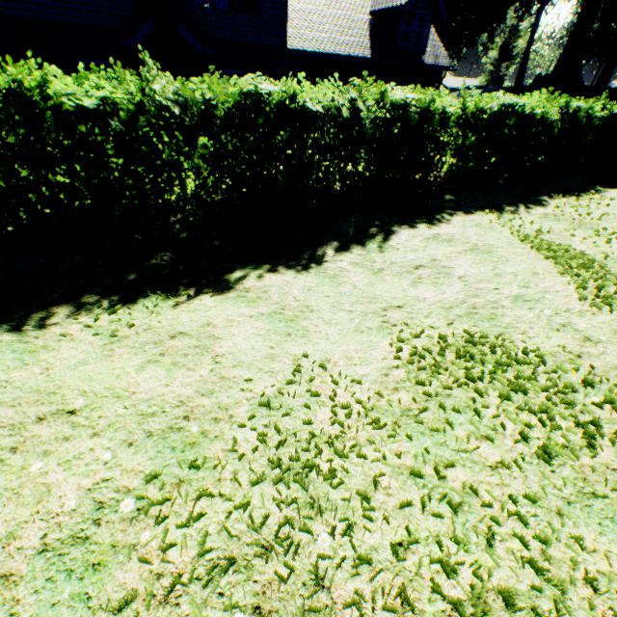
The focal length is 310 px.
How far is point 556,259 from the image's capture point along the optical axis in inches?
204

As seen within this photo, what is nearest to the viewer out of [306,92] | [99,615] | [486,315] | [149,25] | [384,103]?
[99,615]

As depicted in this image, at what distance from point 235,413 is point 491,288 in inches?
166

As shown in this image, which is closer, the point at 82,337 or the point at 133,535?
the point at 133,535

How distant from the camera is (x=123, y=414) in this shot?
2834 millimetres

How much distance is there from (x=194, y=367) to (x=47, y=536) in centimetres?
161

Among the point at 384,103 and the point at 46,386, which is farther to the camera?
the point at 384,103

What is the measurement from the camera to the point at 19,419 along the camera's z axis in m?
2.75

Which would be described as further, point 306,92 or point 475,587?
point 306,92

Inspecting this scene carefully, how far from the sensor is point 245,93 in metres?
5.38

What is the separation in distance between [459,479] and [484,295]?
10.1 ft

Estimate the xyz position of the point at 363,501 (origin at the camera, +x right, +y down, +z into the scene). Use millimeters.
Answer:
(405, 1413, 2256)

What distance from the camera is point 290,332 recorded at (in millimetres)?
3857

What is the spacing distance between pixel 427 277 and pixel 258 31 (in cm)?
1398

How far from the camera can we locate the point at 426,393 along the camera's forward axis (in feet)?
10.2

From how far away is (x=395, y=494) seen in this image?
232 centimetres

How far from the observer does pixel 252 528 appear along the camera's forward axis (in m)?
2.03

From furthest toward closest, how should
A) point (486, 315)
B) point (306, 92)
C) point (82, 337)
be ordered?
point (306, 92)
point (486, 315)
point (82, 337)

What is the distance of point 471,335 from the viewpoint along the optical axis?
12.8ft

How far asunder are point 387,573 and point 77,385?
317 centimetres

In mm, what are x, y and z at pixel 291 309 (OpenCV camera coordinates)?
(-234, 20, 4285)

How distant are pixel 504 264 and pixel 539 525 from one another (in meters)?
4.21

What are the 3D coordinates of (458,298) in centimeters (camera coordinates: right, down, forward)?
(226, -15, 466)
